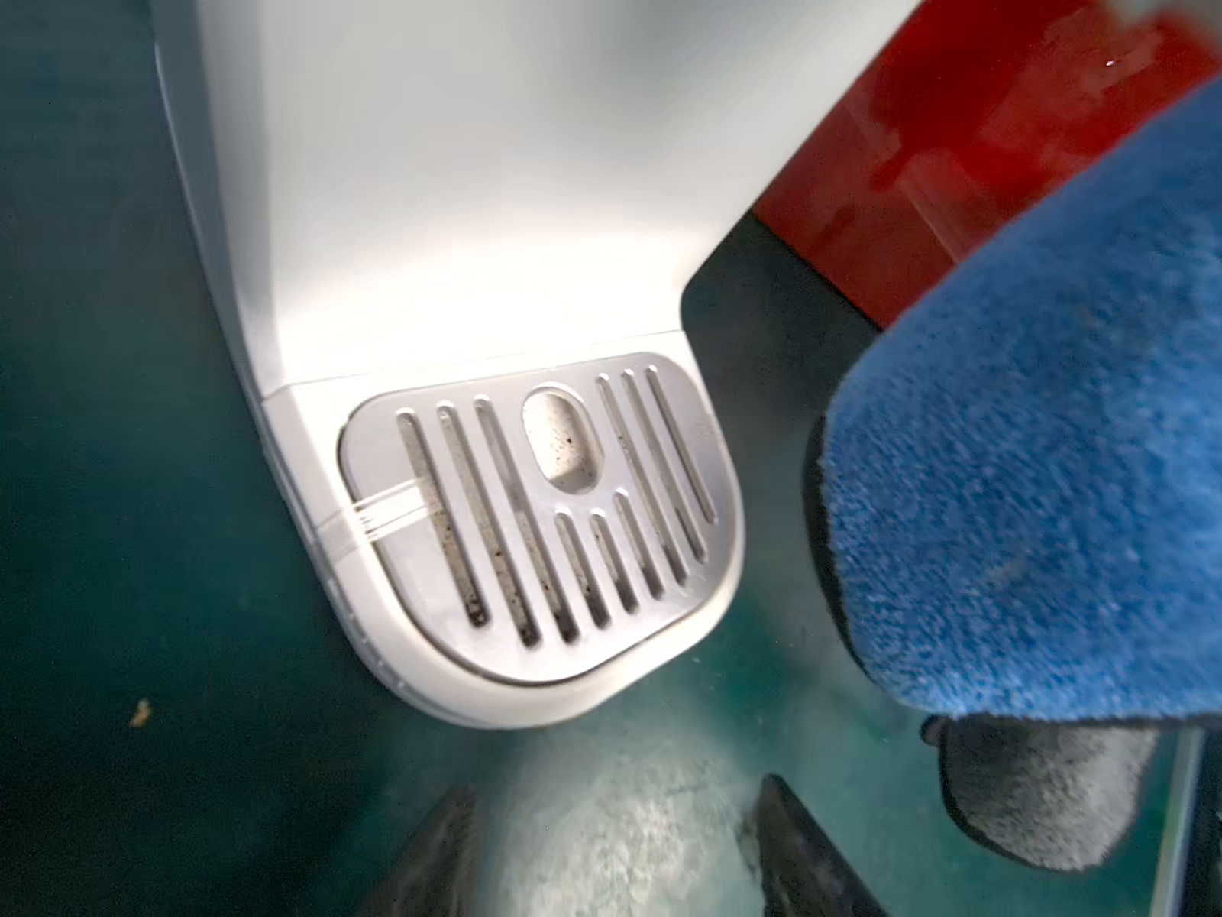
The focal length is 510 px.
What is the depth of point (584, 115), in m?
0.088
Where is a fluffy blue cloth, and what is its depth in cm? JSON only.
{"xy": [1196, 253], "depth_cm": 6.8}
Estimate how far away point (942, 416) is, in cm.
9.3
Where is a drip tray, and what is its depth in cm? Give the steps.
Location: (544, 494)
Opposite edges: (521, 374), (569, 677)
Size in pixels = √((569 − 521)² + (677 − 374)²) = 307 px
Actual size ≈ 6.6 cm
Distance = focal length × actual size ÷ size in pixels = 510 × 6.6 ÷ 307 = 11.0 cm
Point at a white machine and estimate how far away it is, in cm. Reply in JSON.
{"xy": [473, 179], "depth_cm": 8.8}
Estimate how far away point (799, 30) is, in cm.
9.5
